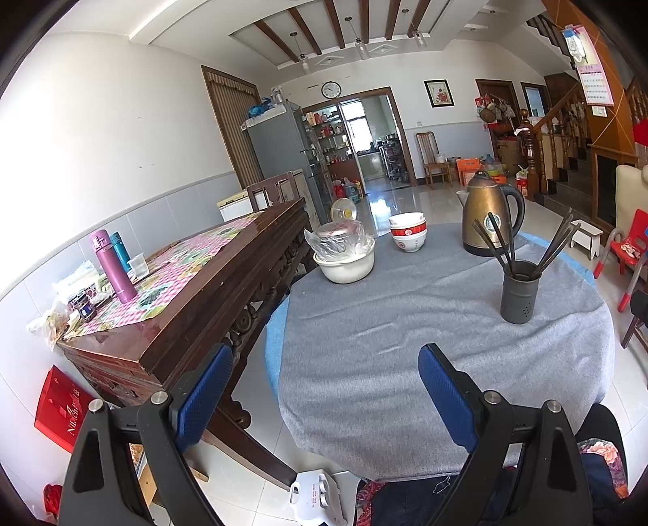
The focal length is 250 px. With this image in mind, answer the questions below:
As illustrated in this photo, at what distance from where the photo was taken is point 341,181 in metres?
4.21

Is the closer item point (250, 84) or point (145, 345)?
point (145, 345)

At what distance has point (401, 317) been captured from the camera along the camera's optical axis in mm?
512

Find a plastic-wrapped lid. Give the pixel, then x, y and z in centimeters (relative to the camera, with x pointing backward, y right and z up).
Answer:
(344,254), at (-65.2, 5.7, 6.1)

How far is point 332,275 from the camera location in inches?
27.44

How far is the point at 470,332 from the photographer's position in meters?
0.40

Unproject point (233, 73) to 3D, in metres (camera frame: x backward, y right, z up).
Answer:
(-2.459, -1.274, 2.912)

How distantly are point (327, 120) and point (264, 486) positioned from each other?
5.13 m

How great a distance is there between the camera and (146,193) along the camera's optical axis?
127.8 centimetres

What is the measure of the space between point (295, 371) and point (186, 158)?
6.617 ft

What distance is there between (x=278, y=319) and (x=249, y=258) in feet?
0.57

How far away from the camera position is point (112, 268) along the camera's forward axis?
1.676 ft

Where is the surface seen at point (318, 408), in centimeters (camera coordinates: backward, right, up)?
(-36.8, -0.8, -21.2)

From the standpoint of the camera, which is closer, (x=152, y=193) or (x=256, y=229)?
(x=256, y=229)

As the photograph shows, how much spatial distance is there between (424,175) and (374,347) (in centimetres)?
469.3

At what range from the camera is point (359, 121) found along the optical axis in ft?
13.60

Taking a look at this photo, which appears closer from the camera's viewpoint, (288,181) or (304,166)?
(288,181)

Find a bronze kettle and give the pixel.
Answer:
(488, 214)

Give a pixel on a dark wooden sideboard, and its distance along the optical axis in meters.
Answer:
[211,291], 0.469 meters

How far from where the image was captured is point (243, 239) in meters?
0.68
